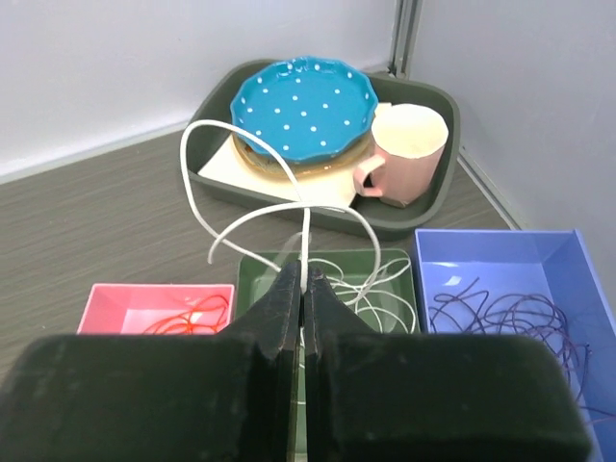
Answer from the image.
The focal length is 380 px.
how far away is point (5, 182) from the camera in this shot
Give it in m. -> 0.568 m
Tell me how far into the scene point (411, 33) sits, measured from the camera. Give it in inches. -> 24.4 in
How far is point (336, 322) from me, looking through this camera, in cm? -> 8.8 cm
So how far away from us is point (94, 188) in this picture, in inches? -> 21.7 in
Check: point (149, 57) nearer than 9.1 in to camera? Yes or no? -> No
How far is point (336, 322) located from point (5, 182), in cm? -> 67.8 cm
